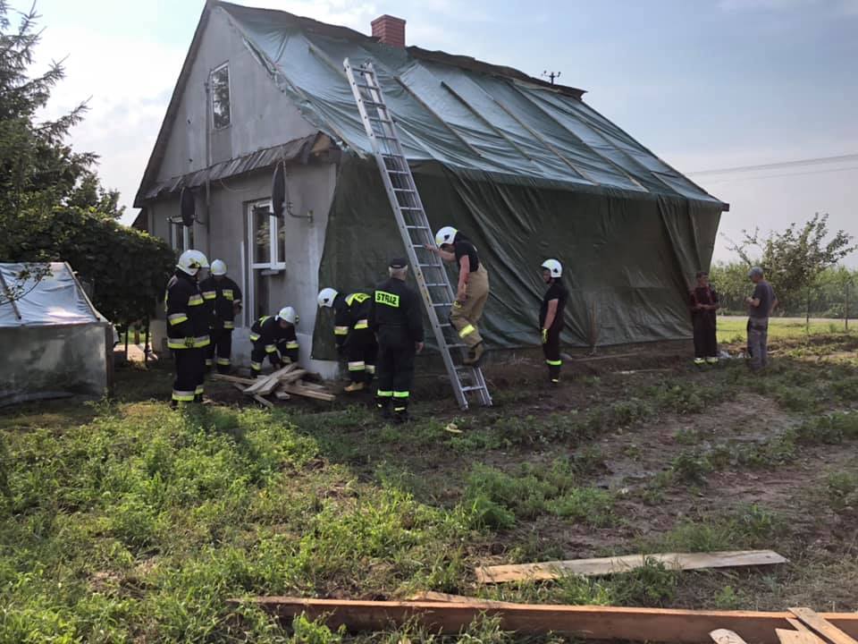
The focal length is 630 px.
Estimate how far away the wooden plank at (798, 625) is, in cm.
265.4
